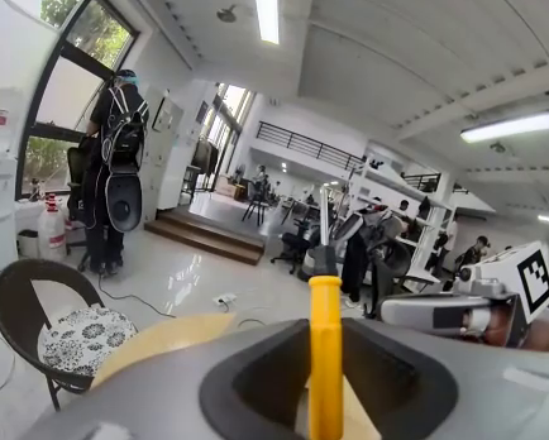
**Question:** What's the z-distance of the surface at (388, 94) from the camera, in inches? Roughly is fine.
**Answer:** 79 in.

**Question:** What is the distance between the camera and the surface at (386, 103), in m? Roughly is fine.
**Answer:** 2.23 m.

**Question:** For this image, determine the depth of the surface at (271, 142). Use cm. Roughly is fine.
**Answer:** 472 cm.

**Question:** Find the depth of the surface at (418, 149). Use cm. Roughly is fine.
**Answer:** 271 cm.

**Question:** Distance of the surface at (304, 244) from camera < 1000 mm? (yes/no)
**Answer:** No.

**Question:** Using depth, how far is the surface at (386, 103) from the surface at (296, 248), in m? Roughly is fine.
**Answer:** 2.57 m.

